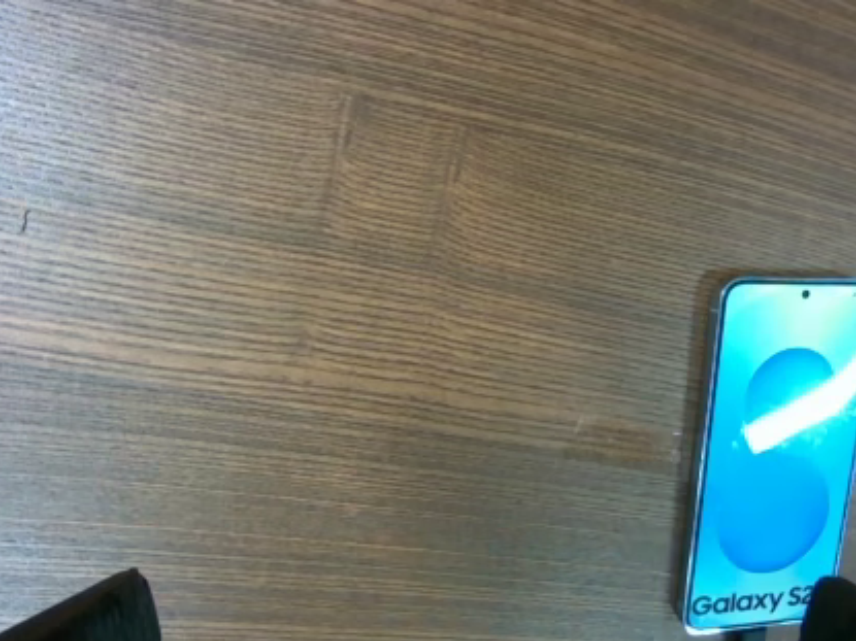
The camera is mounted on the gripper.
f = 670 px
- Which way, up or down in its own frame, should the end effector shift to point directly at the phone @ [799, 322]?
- Go down.
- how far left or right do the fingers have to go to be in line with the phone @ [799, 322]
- 11.7 centimeters to the right, roughly.
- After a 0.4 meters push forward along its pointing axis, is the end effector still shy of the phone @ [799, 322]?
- no
